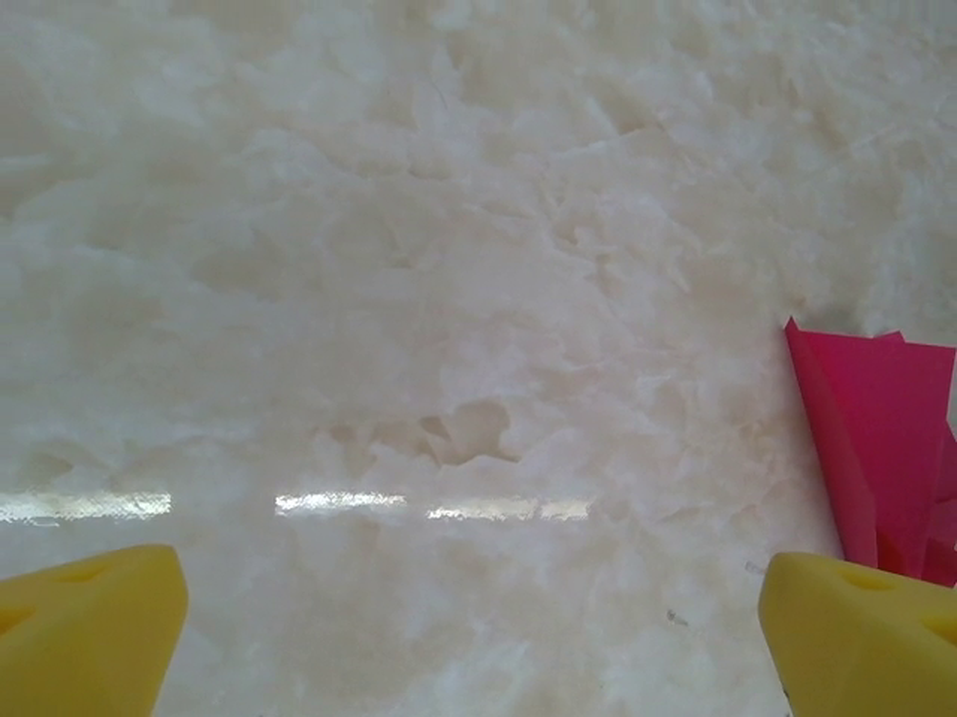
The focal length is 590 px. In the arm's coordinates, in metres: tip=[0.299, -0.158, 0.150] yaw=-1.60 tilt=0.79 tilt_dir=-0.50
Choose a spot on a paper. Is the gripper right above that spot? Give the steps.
Paper: pixel (872, 392)
Where the gripper would land: (315, 535)
Gap right in the image ~ 0.269 m
Gap up in the image ~ 0.068 m
Image right, in the arm's axes = (cos(yaw), sin(yaw)) = (cos(-1.60), sin(-1.60)) = (-0.029, -1.000)
Image up, in the arm's axes = (-sin(yaw), cos(yaw)) = (1.000, -0.029)
Move = gap right * image right + gap up * image up = 0.269 * (-0.029, -1.000) + 0.068 * (1.000, -0.029) = (0.060, -0.271) m
New position = tip + move = (0.299, -0.158) + (0.060, -0.271) = (0.359, -0.429) m
Length of the move = sqrt(0.060**2 + (-0.271)**2) = 0.278 m
Lined up (within 0.02 m)? 0.278 >= 0.02, so no
